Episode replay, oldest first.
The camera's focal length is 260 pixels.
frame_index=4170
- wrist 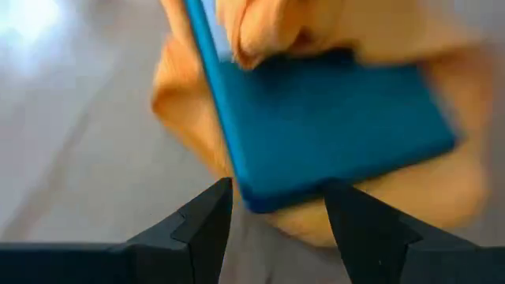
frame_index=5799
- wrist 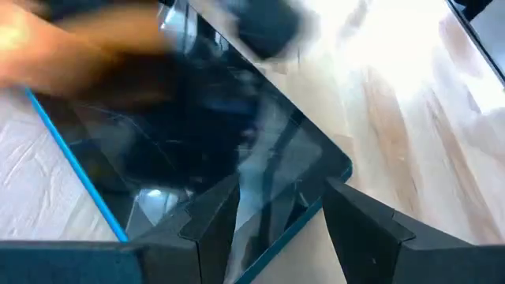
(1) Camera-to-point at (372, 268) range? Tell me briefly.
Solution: 6.8 cm, roughly.
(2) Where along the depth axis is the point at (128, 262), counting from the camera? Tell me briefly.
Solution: About 3.5 cm.
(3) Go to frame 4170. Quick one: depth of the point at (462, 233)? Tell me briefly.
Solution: Roughly 11.9 cm from the viewpoint.
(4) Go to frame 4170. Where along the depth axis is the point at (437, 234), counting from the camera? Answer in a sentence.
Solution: It's about 6.1 cm away.
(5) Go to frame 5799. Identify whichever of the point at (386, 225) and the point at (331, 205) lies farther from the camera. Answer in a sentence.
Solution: The point at (331, 205) lies farther out.
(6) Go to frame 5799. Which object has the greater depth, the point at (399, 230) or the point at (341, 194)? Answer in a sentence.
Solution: The point at (341, 194) is more distant.
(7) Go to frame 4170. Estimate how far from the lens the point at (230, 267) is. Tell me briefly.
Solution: Somewhere near 11.4 cm.
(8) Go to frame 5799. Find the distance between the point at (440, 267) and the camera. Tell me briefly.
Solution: Maybe 4.7 cm.
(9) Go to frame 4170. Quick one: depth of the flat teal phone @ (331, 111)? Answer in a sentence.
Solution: It's about 12.2 cm away.
